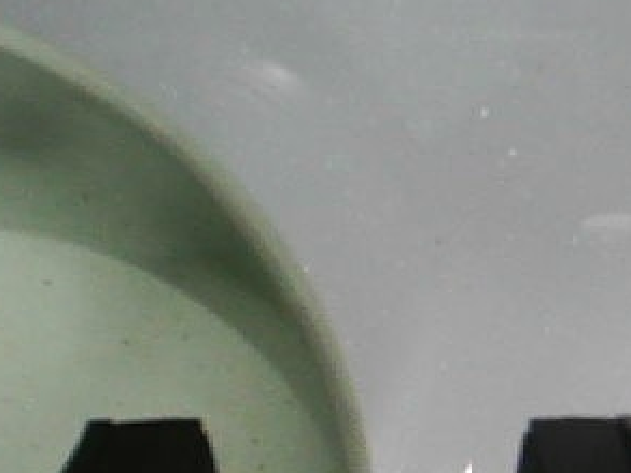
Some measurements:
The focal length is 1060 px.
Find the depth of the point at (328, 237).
I'd say 18.3 centimeters.
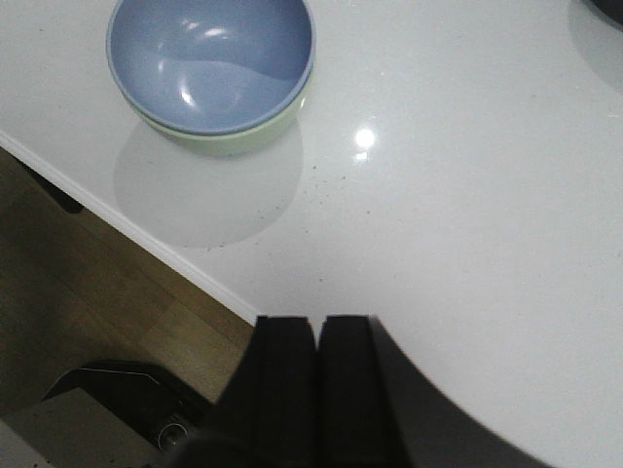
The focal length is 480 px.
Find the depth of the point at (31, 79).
I'd say 39.1 centimeters.
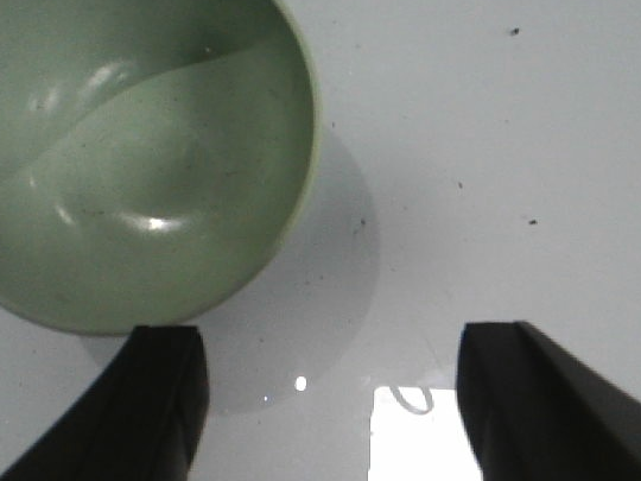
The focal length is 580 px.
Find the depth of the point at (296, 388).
I'd say 24.7 centimeters.
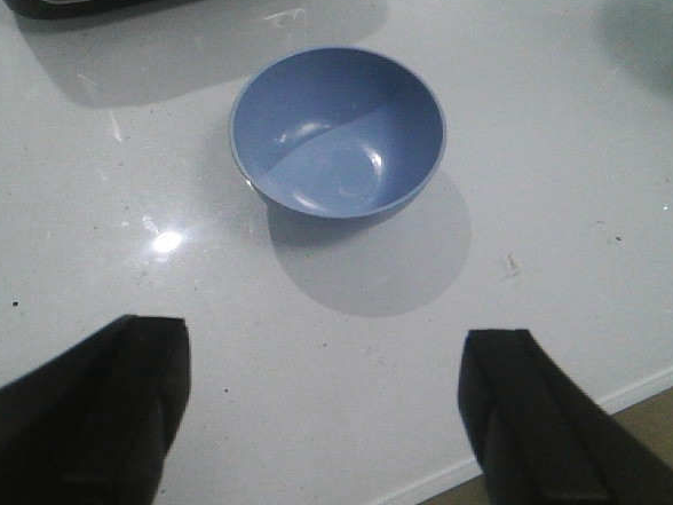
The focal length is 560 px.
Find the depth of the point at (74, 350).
I'd say 9.3 centimeters.
